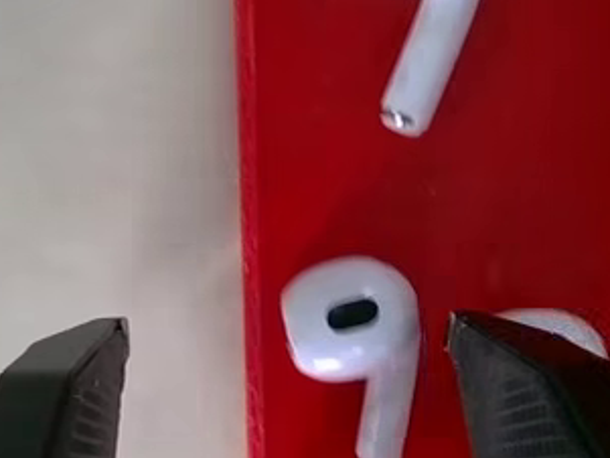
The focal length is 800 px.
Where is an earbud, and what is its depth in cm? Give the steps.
Location: (347, 325)
Edge pixels: (296, 363), (418, 363)
Span in the image = 418 - 296 = 122 px
True span ≈ 1.9 cm
Depth = focal length * true span / span in the image = 800 * 1.9 / 122 = 12.5 cm
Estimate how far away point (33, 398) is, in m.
0.073
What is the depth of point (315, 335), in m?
0.117
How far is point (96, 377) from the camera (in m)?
0.082
